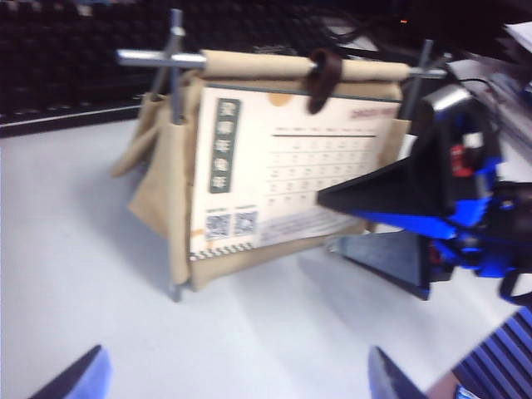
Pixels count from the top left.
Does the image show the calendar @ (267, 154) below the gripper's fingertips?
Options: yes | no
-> no
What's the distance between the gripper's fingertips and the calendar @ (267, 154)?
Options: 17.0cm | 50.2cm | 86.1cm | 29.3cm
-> 17.0cm
